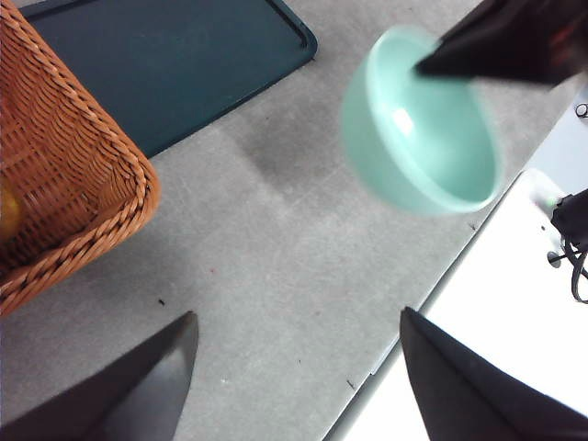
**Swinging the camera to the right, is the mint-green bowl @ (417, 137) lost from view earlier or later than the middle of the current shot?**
Later.

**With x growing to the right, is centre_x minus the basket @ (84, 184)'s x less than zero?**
No.

